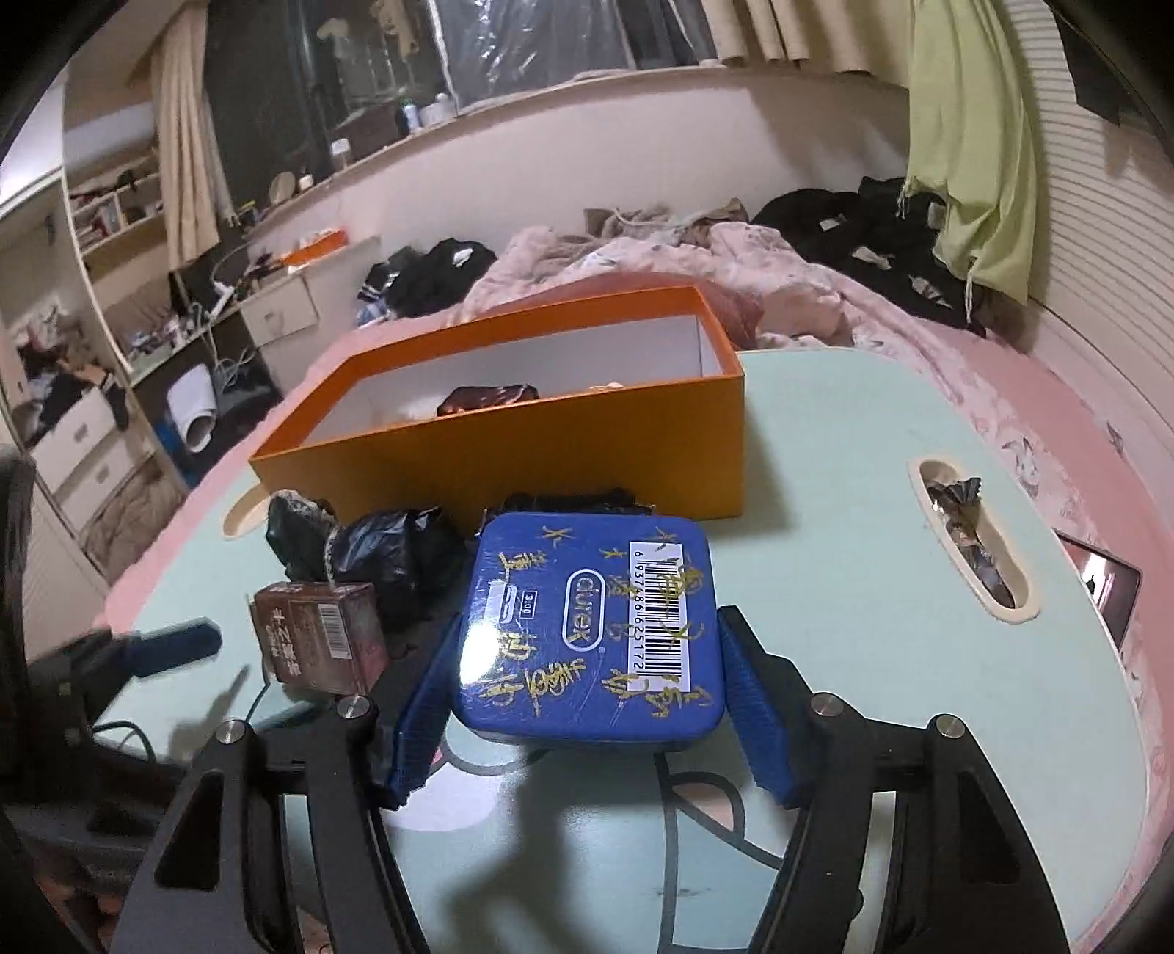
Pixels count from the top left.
Query: Judging by the image, how wide do you think the flat blue tin is?
Result: roughly 6.2 cm
Query: Work out how far the mint-green table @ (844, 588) is from the camera's viewpoint.
Result: roughly 14.9 cm
